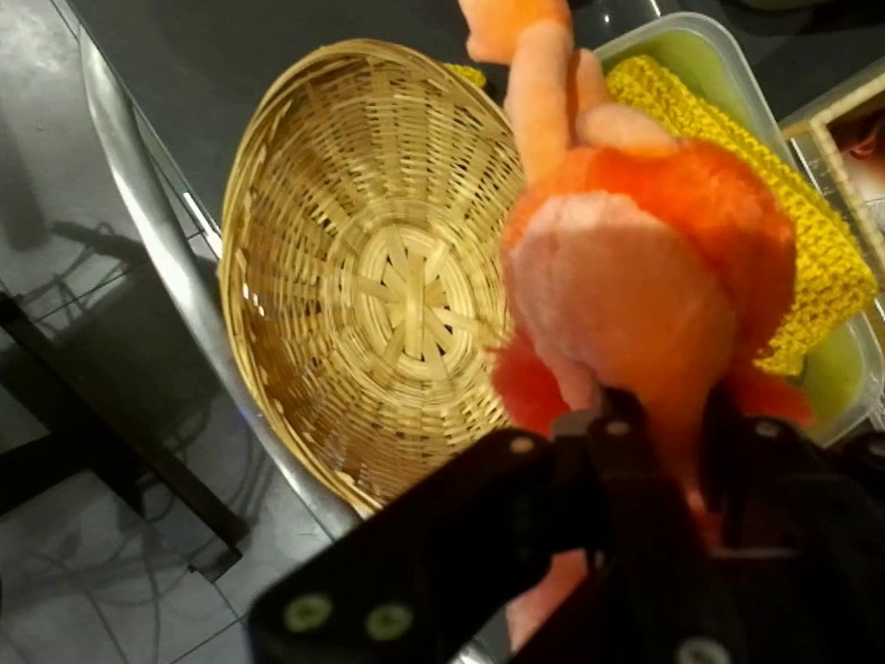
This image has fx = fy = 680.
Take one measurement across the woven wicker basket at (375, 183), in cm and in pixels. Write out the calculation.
Real size ≈ 20.5 cm
Edge pixels: (351, 502), (383, 43)
Apparent size = √((383 − 351)² + (502 − 43)²) = 460 px
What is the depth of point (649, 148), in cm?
15.6
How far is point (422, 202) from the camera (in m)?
0.363
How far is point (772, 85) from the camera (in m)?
0.420
